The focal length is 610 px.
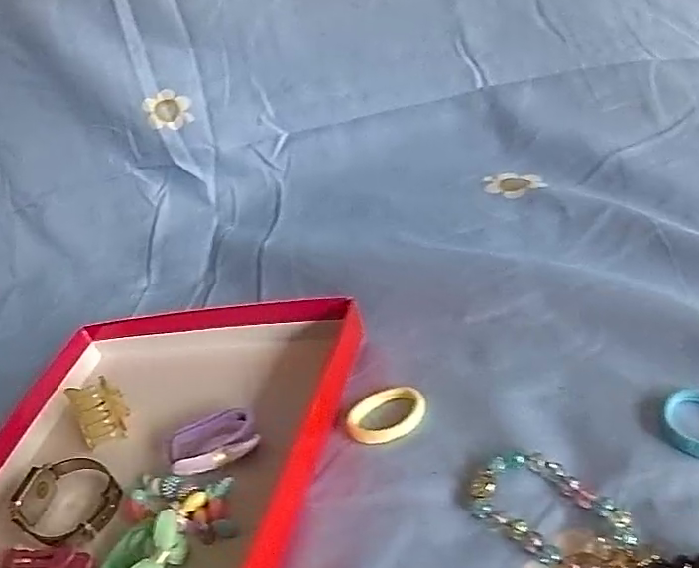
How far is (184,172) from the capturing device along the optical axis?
56.8 centimetres

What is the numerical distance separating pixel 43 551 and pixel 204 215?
366 millimetres

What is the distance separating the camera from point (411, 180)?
0.489m

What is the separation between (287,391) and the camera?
333mm

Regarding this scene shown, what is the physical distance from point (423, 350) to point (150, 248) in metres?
0.330

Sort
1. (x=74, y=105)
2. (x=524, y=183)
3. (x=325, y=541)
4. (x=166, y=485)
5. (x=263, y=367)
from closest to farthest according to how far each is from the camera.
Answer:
(x=325, y=541) → (x=166, y=485) → (x=263, y=367) → (x=524, y=183) → (x=74, y=105)

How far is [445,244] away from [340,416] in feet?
0.475

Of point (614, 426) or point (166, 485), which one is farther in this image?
point (166, 485)

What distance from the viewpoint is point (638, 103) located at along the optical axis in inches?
17.57

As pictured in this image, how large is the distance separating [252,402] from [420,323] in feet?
0.351

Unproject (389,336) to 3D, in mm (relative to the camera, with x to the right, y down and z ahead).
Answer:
(23, 30, 355)

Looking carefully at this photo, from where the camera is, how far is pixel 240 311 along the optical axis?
376 millimetres

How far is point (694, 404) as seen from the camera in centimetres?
24.1

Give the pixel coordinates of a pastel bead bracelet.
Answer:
[544,509]

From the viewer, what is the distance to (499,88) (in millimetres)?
500

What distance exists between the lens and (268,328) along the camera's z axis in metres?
0.374

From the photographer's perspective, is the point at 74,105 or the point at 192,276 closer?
the point at 192,276

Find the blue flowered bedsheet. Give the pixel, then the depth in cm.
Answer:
(397,116), 53.1 cm

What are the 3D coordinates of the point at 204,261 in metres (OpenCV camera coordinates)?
(-0.125, -0.022, 0.528)

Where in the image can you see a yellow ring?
(386, 414)
